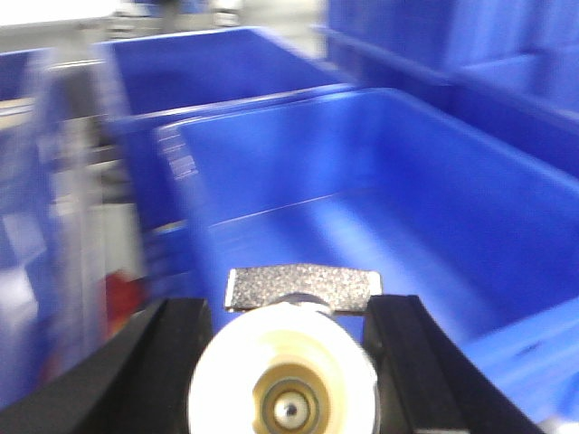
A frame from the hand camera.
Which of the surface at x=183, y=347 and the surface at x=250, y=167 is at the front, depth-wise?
the surface at x=183, y=347
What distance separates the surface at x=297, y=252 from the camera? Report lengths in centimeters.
approximately 56.7 centimetres
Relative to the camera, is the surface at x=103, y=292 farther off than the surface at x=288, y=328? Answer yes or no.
yes
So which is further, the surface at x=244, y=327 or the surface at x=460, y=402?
the surface at x=244, y=327
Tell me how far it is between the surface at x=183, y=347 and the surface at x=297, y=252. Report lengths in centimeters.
approximately 47.8 centimetres
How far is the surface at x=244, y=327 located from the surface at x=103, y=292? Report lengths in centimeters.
approximately 47.2 centimetres
